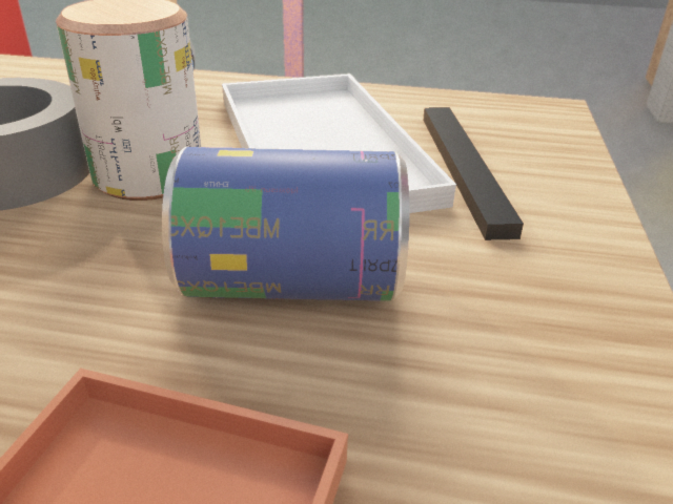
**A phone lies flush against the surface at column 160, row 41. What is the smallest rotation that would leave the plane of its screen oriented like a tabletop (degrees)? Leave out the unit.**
90

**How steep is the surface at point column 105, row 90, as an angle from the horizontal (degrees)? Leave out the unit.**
90

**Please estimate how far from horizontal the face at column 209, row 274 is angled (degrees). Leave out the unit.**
82

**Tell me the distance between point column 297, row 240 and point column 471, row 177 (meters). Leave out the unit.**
0.181

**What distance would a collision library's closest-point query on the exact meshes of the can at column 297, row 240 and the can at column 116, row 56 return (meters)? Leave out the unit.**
0.061

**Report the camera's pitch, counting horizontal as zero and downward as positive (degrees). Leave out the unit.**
34

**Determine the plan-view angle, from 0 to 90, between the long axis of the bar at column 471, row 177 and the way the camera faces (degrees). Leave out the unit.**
6

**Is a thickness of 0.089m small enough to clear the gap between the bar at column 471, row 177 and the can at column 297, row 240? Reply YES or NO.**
NO

